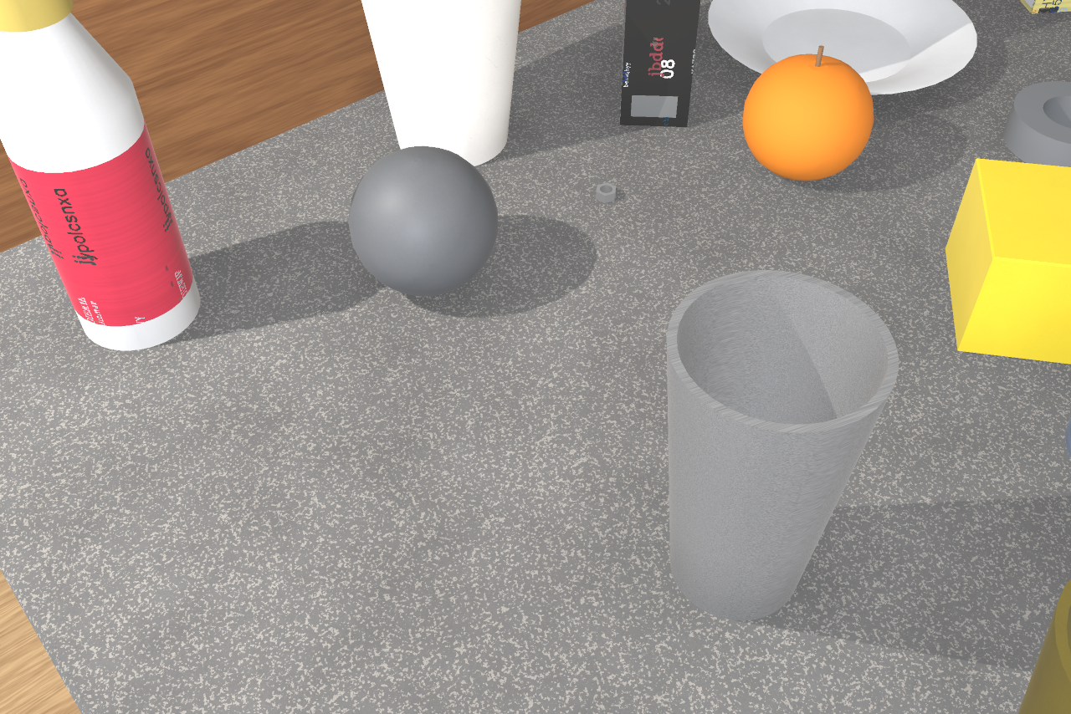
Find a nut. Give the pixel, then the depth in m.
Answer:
(606, 192), 0.551 m

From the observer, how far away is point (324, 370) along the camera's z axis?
46.6 centimetres

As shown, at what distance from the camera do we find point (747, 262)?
20.20 inches

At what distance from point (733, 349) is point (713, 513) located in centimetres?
5.5

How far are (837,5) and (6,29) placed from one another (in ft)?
1.605

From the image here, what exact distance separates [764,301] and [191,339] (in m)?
0.265

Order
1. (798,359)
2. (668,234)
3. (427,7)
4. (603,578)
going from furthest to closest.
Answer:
(668,234) > (427,7) > (603,578) > (798,359)

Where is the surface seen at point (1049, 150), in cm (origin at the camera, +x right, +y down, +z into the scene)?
(26.3, -10.6, 55.2)

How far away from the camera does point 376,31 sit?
1.697ft

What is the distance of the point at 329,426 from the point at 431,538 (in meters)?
0.072

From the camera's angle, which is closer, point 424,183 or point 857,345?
point 857,345

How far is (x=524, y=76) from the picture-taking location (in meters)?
0.630

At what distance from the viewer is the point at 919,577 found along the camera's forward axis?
1.282 feet

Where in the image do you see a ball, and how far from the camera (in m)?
(423,221), 0.451 m

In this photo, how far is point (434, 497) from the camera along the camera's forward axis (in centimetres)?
41.8

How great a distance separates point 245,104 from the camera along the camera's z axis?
0.915m

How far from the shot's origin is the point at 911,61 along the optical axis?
0.628 metres

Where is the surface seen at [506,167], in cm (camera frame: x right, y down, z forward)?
(-1.5, -10.0, 56.8)

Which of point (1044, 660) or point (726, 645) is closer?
point (1044, 660)
